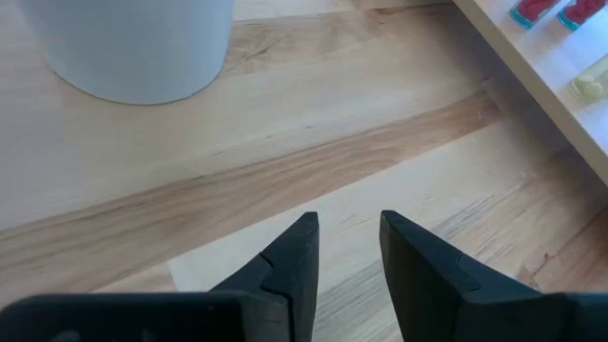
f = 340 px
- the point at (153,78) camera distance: 15.7 centimetres.
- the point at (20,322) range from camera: 3.8 centimetres.
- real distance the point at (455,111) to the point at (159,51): 20.2 centimetres.
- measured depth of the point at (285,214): 16.9 centimetres.
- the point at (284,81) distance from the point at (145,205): 10.7 centimetres.
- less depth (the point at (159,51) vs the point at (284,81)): The point at (159,51).
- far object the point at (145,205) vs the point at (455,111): The point at (455,111).
